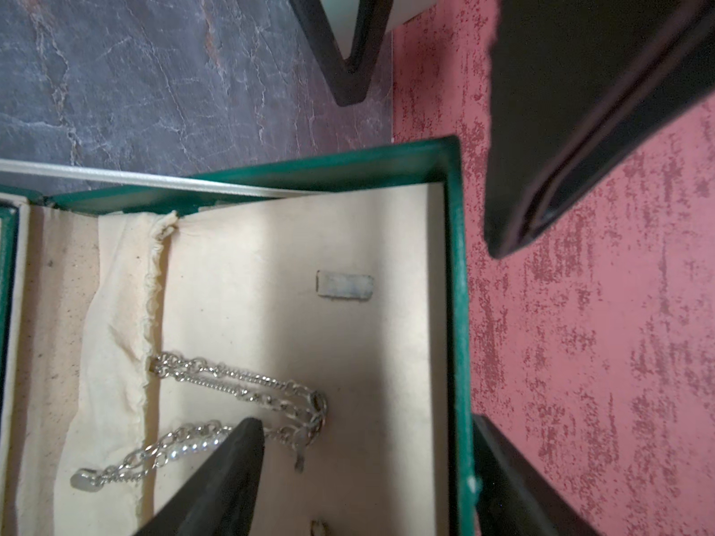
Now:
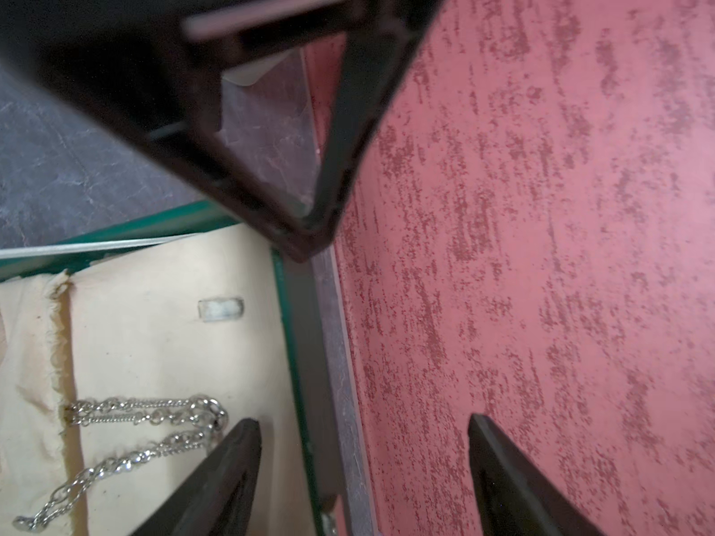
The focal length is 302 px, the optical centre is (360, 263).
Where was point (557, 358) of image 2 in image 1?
[645, 412]
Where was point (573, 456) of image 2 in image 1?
[646, 527]
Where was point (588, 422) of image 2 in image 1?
[675, 495]
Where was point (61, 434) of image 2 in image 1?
[144, 387]
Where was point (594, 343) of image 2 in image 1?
[699, 405]
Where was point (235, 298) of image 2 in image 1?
[367, 276]
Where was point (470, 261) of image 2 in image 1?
[551, 283]
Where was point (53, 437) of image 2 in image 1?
[137, 389]
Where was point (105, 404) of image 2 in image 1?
[192, 363]
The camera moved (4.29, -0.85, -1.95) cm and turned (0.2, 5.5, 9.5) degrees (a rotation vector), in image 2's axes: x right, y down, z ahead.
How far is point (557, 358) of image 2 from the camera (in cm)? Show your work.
Match in image 1: (645, 412)
Lens distortion: small, but non-square pixels can throw off triangulation
Estimated depth ≈ 32.1 cm
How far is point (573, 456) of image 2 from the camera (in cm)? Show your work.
Match in image 1: (646, 527)
Lens distortion: small, but non-square pixels can throw off triangulation
Estimated depth ≈ 32.0 cm
